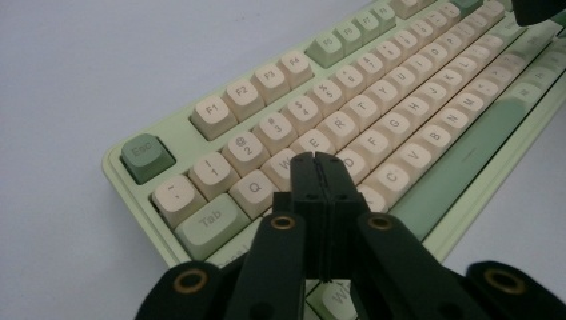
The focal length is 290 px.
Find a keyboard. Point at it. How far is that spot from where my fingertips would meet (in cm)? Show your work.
Where the fingertips would meet: pixel (307, 179), depth ~ 11.4 cm
Keyboard: pixel (419, 92), depth ~ 17.0 cm
Forward = object depth - fingertip depth = 17.0 - 11.4 = 5.6 cm
Right of the fingertips ~ 7.1 cm
Down from the fingertips ~ -4.7 cm
Straight-line distance = sqrt(forward**2 + right**2 + down**2) = sqrt(5.6**2 + 7.1**2 + (-4.7)**2) = 10.2 cm
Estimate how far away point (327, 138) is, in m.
0.149
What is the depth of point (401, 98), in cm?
17.1
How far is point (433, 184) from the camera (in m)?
0.137
